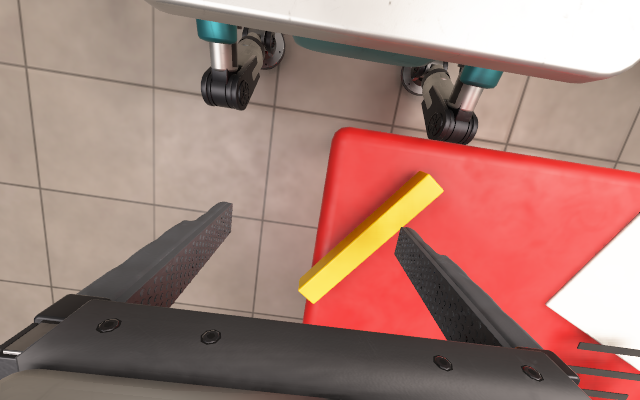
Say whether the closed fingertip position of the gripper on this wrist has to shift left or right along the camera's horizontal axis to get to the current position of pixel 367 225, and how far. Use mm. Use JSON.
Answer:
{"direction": "right", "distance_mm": 46}

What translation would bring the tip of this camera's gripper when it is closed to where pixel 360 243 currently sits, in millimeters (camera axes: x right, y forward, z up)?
(40, 34, -16)

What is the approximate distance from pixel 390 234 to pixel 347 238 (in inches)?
1.60

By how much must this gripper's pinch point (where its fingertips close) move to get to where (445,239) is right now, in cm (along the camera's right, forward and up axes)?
(12.7, 5.7, -1.6)

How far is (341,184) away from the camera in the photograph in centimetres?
24.9

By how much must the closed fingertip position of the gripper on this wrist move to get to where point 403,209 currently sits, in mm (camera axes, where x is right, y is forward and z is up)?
(76, 26, 14)

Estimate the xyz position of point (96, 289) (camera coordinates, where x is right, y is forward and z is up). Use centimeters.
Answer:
(-7.5, 9.0, -3.0)

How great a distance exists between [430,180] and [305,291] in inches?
5.96

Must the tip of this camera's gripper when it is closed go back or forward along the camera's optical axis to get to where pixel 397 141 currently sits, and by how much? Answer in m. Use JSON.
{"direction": "forward", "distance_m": 0.035}

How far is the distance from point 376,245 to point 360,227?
2.2cm

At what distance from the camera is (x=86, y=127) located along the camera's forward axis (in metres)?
0.675

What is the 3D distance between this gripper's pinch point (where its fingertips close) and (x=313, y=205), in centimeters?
52.2

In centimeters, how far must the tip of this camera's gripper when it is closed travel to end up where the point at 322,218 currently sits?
5.8

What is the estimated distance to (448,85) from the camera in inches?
20.51

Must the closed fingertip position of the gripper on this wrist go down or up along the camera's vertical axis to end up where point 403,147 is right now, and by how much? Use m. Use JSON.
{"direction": "up", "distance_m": 0.070}

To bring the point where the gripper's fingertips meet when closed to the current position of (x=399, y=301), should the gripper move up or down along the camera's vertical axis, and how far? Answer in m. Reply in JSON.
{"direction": "down", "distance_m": 0.084}

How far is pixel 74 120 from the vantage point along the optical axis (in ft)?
2.200

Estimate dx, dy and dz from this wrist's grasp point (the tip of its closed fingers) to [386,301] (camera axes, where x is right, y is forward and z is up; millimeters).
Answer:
(73, 74, -84)

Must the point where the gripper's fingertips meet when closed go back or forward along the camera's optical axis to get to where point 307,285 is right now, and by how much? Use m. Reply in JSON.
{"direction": "forward", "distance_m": 0.044}

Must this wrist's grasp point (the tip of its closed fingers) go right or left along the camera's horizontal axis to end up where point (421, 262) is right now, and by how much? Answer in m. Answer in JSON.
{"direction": "right", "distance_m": 0.065}
